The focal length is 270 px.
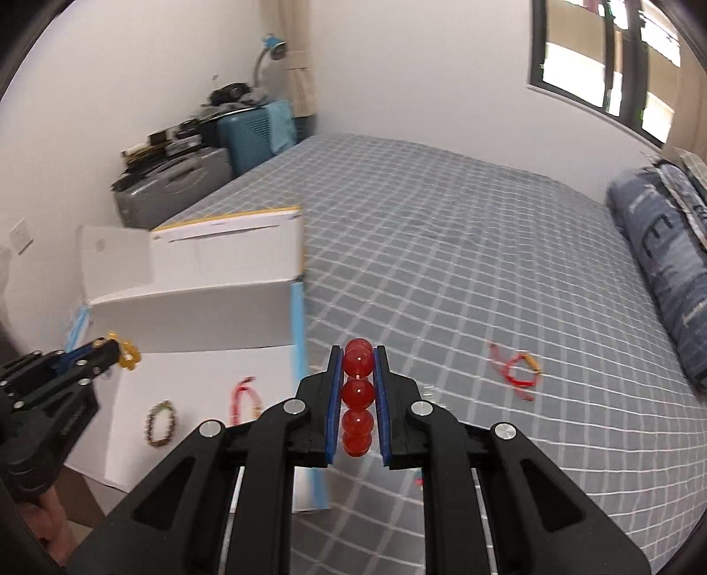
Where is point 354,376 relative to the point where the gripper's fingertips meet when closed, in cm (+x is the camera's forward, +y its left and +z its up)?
(-1.9, 0.4, -0.1)

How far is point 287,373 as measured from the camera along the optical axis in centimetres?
33.8

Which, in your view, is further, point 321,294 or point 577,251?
point 577,251

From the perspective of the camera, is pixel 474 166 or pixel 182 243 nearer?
pixel 182 243

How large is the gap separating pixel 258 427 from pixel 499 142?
3.973ft

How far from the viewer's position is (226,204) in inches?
29.15

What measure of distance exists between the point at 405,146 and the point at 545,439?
3.665 feet

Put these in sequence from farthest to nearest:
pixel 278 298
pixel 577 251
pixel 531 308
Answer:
pixel 577 251, pixel 531 308, pixel 278 298

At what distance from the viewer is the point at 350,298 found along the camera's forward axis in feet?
1.484

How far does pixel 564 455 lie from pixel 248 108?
1.406 meters

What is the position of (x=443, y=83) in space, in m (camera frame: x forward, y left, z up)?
(0.844, -0.336, 0.835)

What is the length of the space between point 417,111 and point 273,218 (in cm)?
88.3

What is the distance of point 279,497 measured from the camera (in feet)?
0.138

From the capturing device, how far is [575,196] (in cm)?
80.7

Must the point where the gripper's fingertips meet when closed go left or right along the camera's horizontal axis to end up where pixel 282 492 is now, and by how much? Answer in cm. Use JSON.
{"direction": "left", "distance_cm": 1.8}

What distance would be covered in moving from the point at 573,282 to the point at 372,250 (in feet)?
1.660

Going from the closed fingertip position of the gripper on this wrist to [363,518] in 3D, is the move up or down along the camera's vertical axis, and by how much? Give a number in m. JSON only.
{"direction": "down", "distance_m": 0.202}

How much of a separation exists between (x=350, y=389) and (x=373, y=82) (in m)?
1.272

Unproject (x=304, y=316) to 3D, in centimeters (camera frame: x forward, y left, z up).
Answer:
(41.4, 8.8, -4.4)

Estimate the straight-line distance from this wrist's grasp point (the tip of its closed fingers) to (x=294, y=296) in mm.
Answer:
170

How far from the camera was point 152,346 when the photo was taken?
32.4cm

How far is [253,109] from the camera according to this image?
908mm

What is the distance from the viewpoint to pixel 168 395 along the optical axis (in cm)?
29.0

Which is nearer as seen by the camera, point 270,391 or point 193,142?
point 270,391

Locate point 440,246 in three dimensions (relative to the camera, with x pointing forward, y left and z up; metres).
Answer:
(0.597, -0.179, 0.095)

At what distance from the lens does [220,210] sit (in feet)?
2.338

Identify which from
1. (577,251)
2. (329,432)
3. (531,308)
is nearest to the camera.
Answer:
(329,432)
